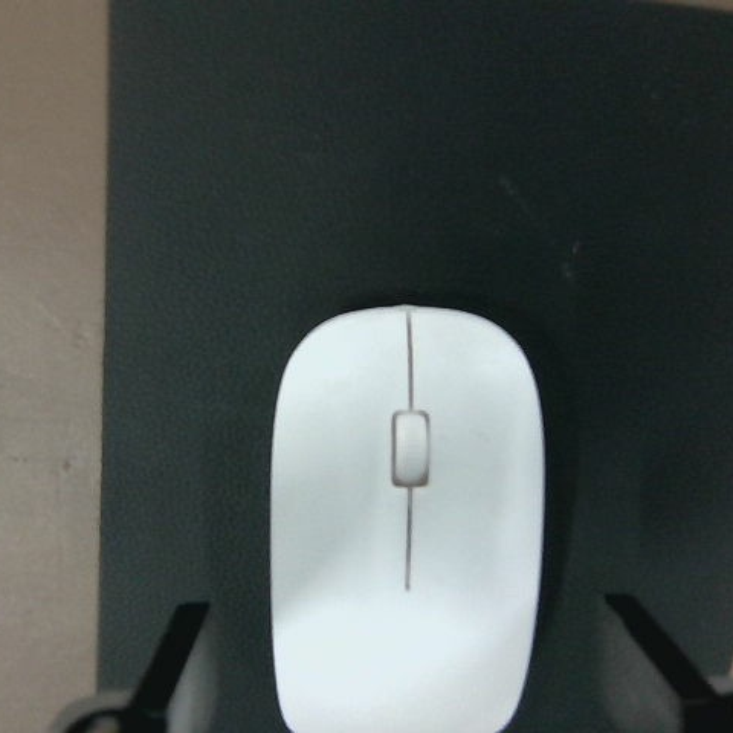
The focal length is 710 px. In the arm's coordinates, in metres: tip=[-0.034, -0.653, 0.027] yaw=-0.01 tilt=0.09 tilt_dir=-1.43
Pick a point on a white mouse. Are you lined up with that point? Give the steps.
White mouse: pixel (410, 434)
Spot straight below the gripper: (403, 627)
Error right in the image ≈ 0.001 m
Error up in the image ≈ 0.046 m
Image right, in the arm's axes = (cos(yaw), sin(yaw)) = (cos(-0.01), sin(-0.01)) = (1.000, -0.010)
Image up, in the arm's axes = (-sin(yaw), cos(yaw)) = (0.010, 1.000)
Move = error right · image right + error up · image up = 0.001 · (1.000, -0.010) + 0.046 · (0.010, 1.000) = (0.001, 0.046) m
Target = tip + move = (-0.034, -0.653) + (0.001, 0.046) = (-0.033, -0.607) m
Distance to move = √(0.001² + 0.046²) = 0.046 m
Lined up (within 0.02 m)? 0.046 ≥ 0.02, so no
